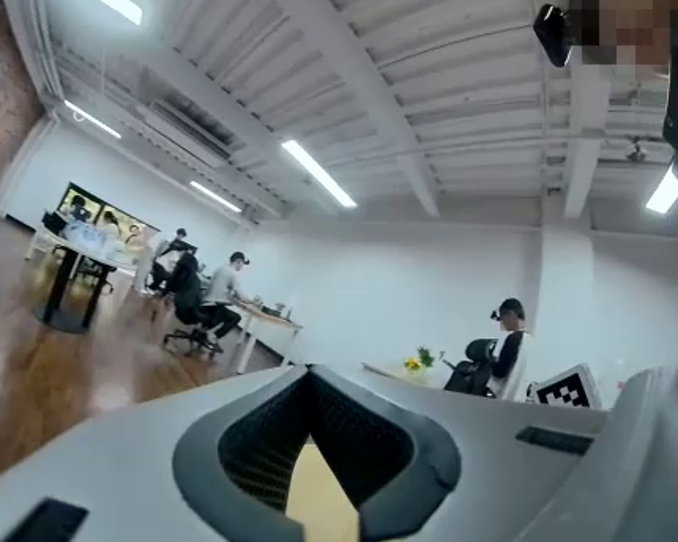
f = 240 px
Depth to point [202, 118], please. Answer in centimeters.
267cm

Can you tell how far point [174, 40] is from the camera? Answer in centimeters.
139cm

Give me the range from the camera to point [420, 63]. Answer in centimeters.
139cm

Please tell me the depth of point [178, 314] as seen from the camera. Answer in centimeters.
221cm

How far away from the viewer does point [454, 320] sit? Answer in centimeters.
258cm

